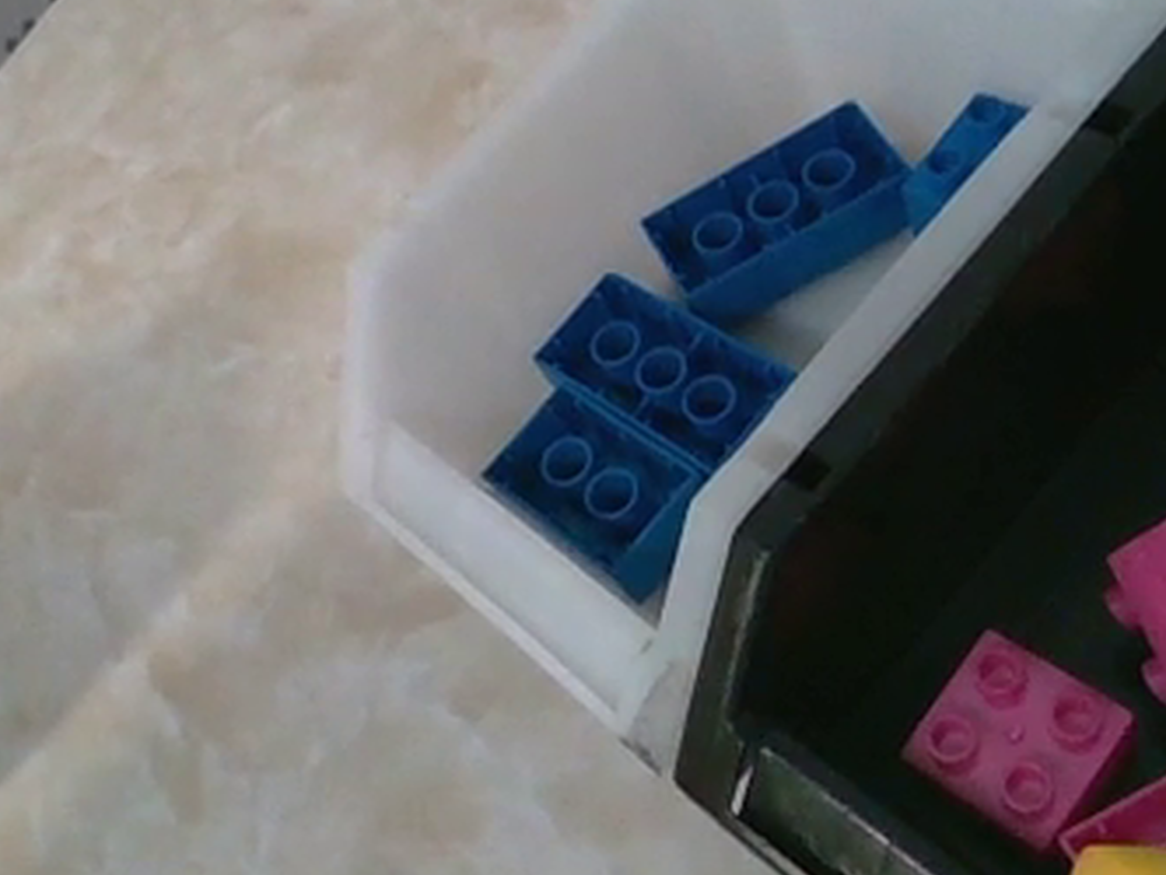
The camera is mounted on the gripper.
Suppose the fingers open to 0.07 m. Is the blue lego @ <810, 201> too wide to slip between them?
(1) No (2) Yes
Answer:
1
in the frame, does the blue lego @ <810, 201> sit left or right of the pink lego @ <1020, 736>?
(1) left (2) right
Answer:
1
